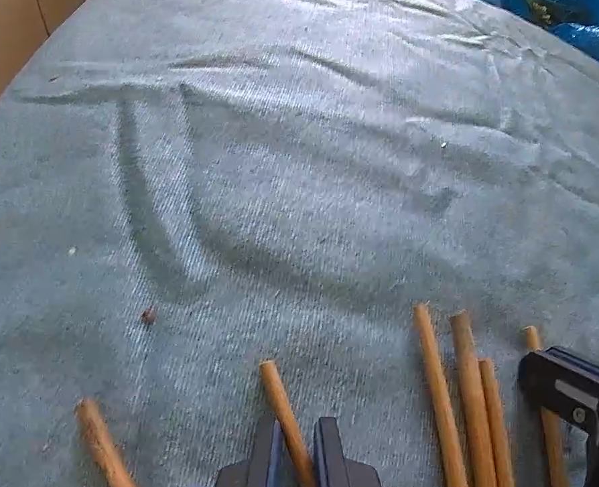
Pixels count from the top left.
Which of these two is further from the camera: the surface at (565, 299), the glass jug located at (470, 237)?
No glass jug in view

Answer this for the image: the surface at (193, 295) closer to the camera than the surface at (345, 181)?
Yes

how far between the slanted chopstick located at (277, 394) and the surface at (282, 92)
A rough figure will do.
About 143 millimetres

